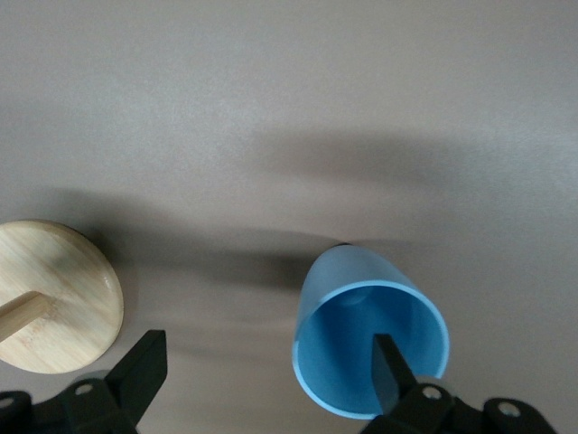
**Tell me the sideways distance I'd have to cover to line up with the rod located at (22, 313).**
7.4 inches to the left.

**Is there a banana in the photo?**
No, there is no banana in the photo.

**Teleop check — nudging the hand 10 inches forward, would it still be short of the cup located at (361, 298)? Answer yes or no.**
No.

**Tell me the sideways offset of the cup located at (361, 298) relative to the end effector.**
2.6 inches to the right.

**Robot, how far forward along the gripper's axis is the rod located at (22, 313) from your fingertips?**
3.5 inches.

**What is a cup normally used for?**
A cup is normally used for holding drinks.

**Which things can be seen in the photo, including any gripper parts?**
A blue cup, a round wooden piece with a rod, black gripper fingers and a grey surface

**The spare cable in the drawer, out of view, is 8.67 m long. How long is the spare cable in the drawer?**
8.67 m

